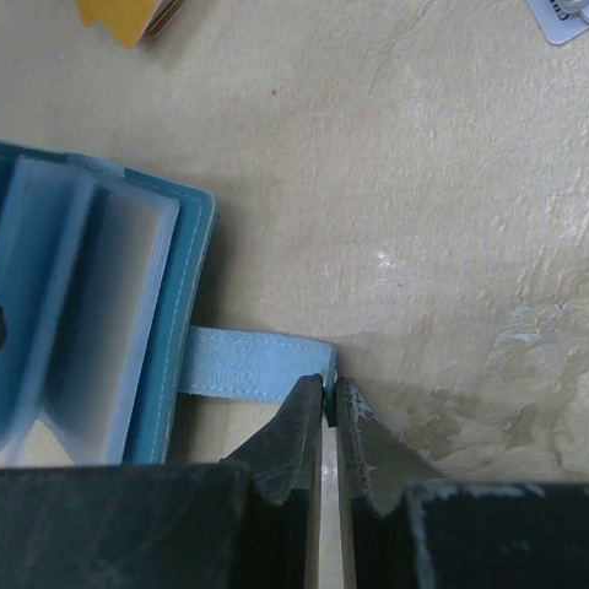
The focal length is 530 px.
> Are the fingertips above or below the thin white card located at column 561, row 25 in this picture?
below
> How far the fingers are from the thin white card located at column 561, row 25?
11.0 centimeters
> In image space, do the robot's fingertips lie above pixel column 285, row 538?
yes
